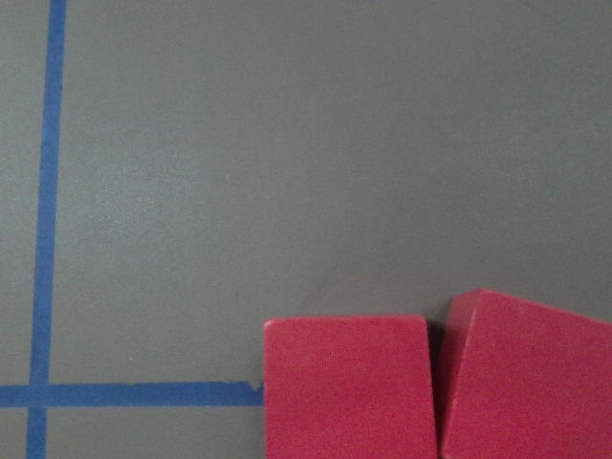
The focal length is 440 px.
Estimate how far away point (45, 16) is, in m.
0.24
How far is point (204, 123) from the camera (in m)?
0.21
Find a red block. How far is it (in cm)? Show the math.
Location: (347, 380)
Endpoints: (264, 389), (430, 387)
Span in the image = √((430 − 264)² + (389 − 387)²) = 166 px
Physical span ≈ 5.3 cm
Depth = focal length × physical span ÷ span in the image = 440 × 5.3 ÷ 166 = 14.0 cm
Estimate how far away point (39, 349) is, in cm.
20.7
